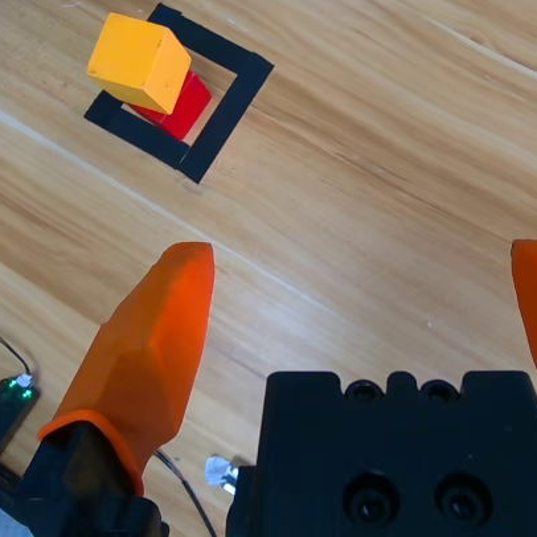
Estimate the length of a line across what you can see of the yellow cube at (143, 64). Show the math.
Actual size ≈ 5.3 cm
Opposite edges: (96, 46), (184, 80)
Size in the image = √((184 − 96)² + (80 − 46)²) = 94 px
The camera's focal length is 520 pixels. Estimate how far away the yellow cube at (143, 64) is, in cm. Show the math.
Depth = focal length × actual size / size in the image = 520 × 5.3 / 94 = 29.3 cm
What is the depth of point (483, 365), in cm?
34.2
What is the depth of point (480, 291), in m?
0.349
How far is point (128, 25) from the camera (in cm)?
29.7
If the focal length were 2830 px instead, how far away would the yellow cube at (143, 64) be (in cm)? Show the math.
Depth = focal length × actual size / size in the image = 2830 × 5.3 / 94 = 159.6 cm
